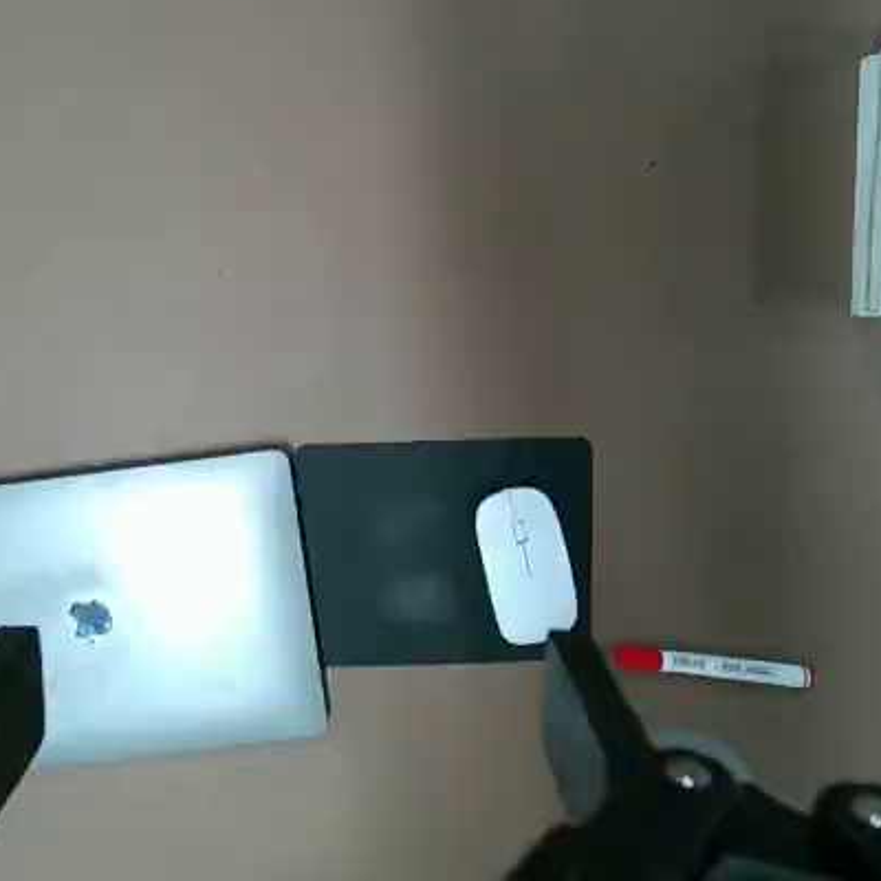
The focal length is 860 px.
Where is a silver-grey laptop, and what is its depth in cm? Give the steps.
Location: (157, 578)
Edge pixels: (75, 477), (110, 759)
Size in pixels = √((110 - 75)² + (759 - 477)²) = 284 px
Real size ≈ 20.8 cm
Distance = focal length × real size / size in pixels = 860 × 20.8 / 284 = 63.0 cm
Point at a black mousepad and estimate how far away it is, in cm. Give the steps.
Location: (388, 507)
Edge pixels: (443, 443), (450, 661)
Size in pixels = √((450 - 443)² + (661 - 443)²) = 218 px
Real size ≈ 15.9 cm
Distance = focal length × real size / size in pixels = 860 × 15.9 / 218 = 62.7 cm
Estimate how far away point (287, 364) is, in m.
0.589
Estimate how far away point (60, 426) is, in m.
0.593
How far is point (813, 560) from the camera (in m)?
0.606
